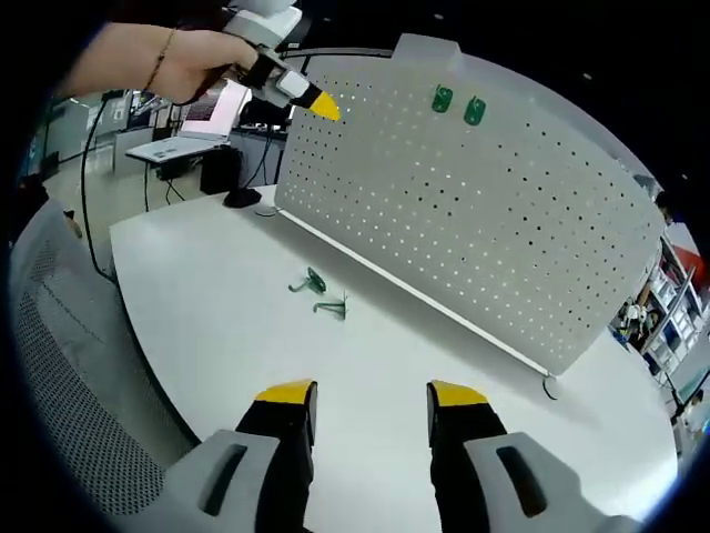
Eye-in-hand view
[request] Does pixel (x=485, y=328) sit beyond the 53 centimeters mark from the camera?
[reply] no
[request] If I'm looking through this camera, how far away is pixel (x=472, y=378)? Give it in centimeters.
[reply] The depth is 27.8 centimeters.
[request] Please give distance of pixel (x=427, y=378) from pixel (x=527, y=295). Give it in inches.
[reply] They're about 7.9 inches apart.
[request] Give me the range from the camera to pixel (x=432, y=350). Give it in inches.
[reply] The camera is 12.0 inches from pixel (x=432, y=350).
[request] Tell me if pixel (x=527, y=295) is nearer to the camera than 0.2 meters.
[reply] no
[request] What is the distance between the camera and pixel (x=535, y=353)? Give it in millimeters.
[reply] 319 millimeters from the camera.
